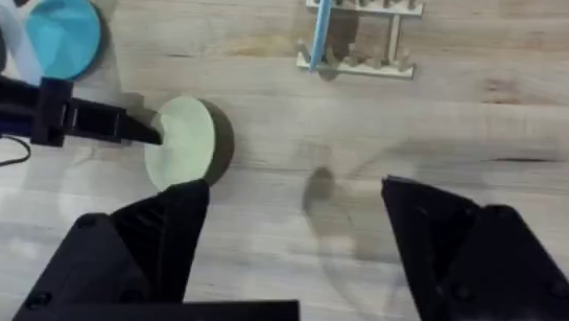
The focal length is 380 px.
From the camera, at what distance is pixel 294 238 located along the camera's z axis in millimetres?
438

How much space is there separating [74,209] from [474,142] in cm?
48.9

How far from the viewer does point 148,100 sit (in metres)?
0.480

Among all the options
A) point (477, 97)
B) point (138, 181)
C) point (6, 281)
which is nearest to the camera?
point (477, 97)

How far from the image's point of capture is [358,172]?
425mm

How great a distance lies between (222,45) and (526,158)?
360 millimetres

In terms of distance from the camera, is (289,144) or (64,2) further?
(64,2)

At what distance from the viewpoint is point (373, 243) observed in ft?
1.378

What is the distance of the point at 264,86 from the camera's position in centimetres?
45.0

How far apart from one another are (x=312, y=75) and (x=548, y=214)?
28.8cm

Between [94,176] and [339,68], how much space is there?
0.335 m

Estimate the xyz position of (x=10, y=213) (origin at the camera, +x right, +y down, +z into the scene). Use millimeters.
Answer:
(-365, 71, 517)

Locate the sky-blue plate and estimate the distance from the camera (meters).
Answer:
(64,33), 0.502 meters

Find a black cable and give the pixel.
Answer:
(10, 162)

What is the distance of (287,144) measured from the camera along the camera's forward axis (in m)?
0.443

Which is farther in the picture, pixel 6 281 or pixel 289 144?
pixel 6 281

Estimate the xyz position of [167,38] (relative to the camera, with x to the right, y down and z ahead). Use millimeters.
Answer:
(-145, -152, 477)

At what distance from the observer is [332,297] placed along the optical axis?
428 mm

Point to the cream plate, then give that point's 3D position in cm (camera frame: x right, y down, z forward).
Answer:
[186,143], at (-11.2, -1.9, 44.0)

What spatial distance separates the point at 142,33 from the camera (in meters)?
0.485
